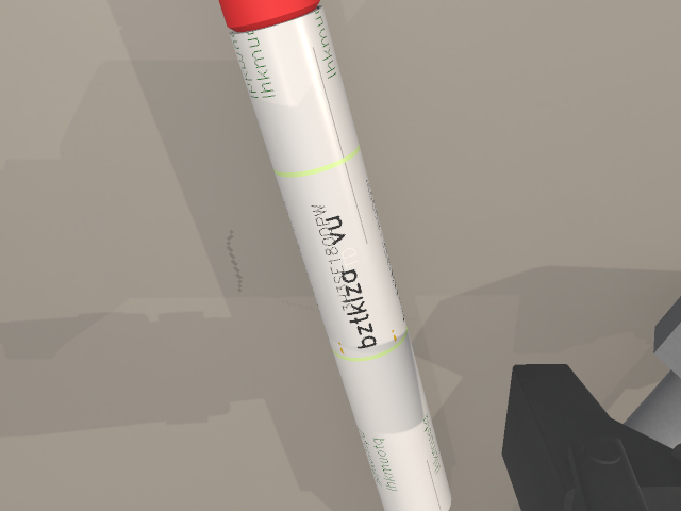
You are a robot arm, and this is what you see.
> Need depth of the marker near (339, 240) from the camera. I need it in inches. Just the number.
4.4
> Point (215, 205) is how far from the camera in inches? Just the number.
4.9
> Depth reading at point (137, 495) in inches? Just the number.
6.1
